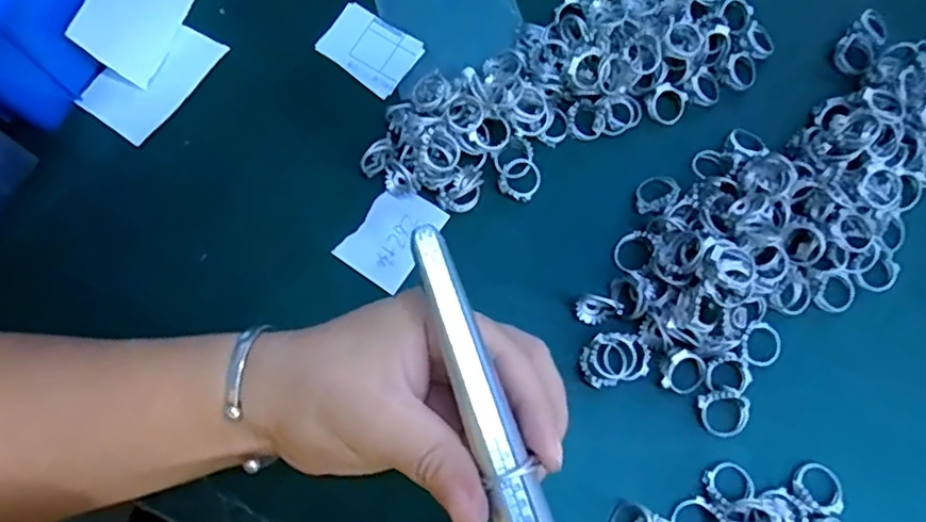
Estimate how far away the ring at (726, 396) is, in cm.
30.8
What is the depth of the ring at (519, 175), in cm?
34.1
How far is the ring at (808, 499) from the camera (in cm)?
30.1
